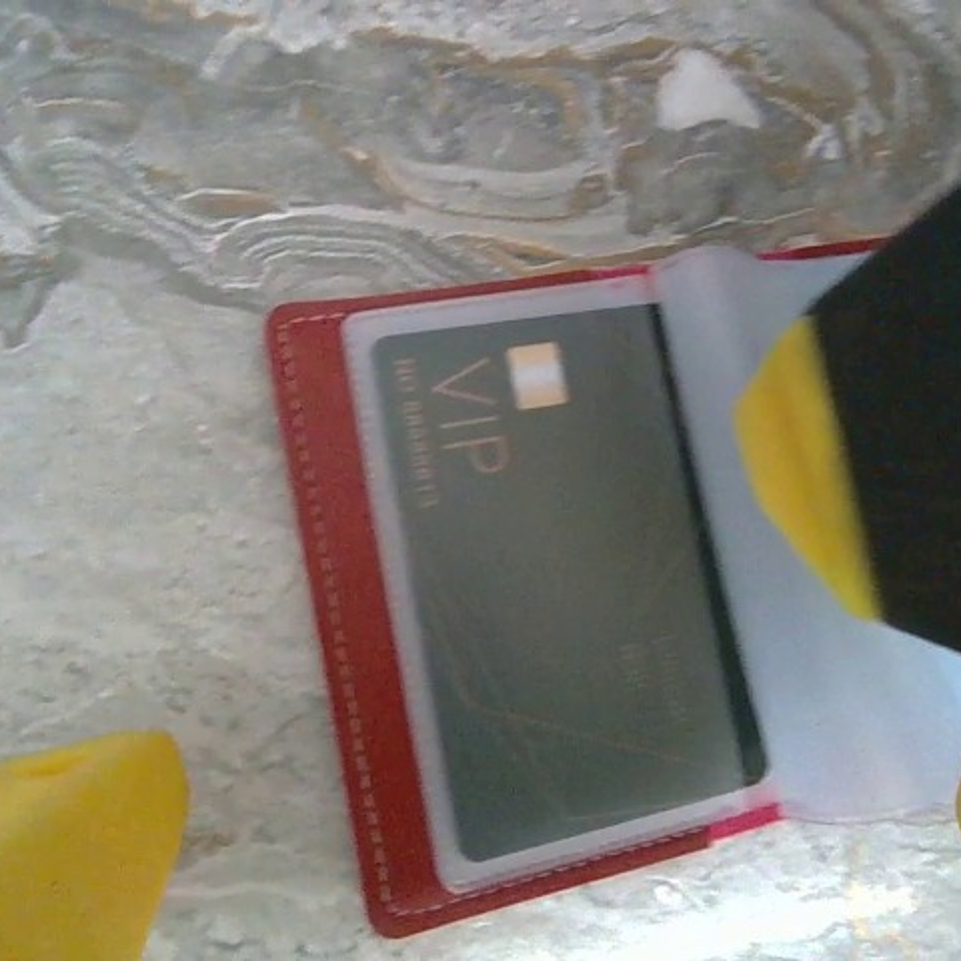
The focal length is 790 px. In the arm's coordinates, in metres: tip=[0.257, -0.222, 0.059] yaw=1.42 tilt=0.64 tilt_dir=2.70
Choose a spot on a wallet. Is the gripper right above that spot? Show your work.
Wallet: pixel (321, 601)
Where the gripper would land: (523, 730)
Gap right in the picture ≈ -0.034 m
Gap up in the picture ≈ 0.021 m
Picture right, in the arm's axes = (cos(yaw), sin(yaw)) = (cos(1.42), sin(1.42)) = (0.150, 0.989)
Picture up, in the arm's axes = (-sin(yaw), cos(yaw)) = (-0.989, 0.150)
Move = gap right × picture right + gap up × picture up = -0.034 × (0.150, 0.989) + 0.021 × (-0.989, 0.150) = (-0.026, -0.030) m
Goal = tip + move = (0.257, -0.222) + (-0.026, -0.030) = (0.231, -0.252) m
Length of the move = √((-0.026)² + (-0.030)²) = 0.040 m
Lined up (within 0.02 m)? 0.040 ≥ 0.02, so no
